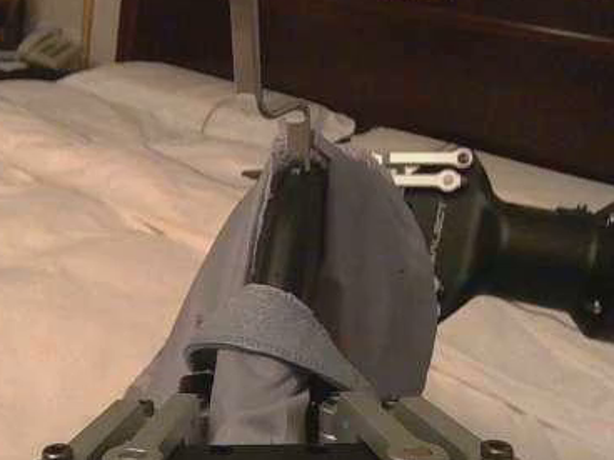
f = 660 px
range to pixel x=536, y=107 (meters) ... 1.8
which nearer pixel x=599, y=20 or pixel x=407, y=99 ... pixel x=599, y=20
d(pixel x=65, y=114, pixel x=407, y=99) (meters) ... 1.0
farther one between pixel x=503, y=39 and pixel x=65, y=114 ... pixel x=503, y=39
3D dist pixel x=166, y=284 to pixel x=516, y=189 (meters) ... 0.9
